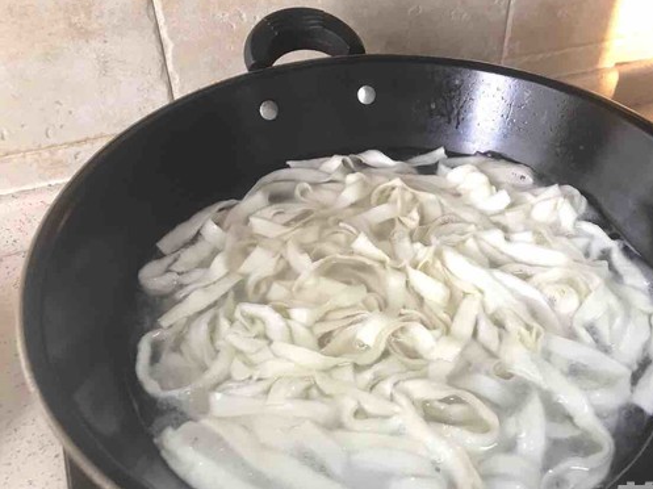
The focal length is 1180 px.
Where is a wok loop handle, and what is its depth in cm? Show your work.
Location: (298, 36)
Opposite edges: (246, 42), (355, 32)
Apparent size = √((355 - 246)² + (42 - 32)²) = 109 px
Actual size ≈ 5.7 cm
Distance = focal length · actual size / apparent size = 1180 · 5.7 / 109 = 61.7 cm
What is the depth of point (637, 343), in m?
0.60
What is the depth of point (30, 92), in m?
0.63
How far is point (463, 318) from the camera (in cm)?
59.8
